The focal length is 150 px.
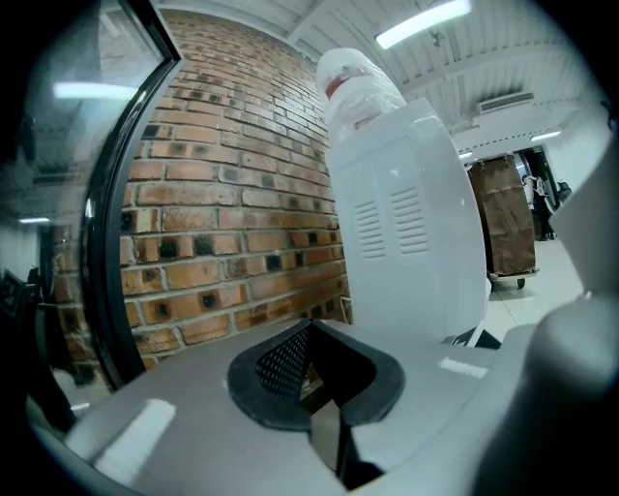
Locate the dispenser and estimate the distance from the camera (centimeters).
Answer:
[406, 224], 23.6 centimeters

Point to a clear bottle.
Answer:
(359,83)

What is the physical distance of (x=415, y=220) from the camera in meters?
0.224

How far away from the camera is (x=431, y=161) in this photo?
0.608 ft

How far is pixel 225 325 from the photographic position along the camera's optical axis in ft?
0.917

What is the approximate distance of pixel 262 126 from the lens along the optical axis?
1.335 feet

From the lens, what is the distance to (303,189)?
0.491 m

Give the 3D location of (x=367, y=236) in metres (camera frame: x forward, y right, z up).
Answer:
(0.296, 0.123, 0.021)

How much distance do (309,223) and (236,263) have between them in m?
0.271

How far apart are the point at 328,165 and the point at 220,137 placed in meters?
0.316

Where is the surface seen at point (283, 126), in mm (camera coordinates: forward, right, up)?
(469, -98, 470)

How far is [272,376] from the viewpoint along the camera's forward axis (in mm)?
62

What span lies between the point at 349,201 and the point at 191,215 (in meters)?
0.356

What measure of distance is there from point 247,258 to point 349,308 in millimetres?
456

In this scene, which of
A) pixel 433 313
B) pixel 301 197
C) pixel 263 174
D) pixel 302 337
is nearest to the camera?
pixel 302 337

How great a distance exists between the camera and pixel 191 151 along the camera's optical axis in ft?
0.862

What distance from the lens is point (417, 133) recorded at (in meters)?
0.190

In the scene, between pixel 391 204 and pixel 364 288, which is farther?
pixel 364 288

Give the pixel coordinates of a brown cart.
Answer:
(509, 218)

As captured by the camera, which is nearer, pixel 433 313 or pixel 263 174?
pixel 433 313
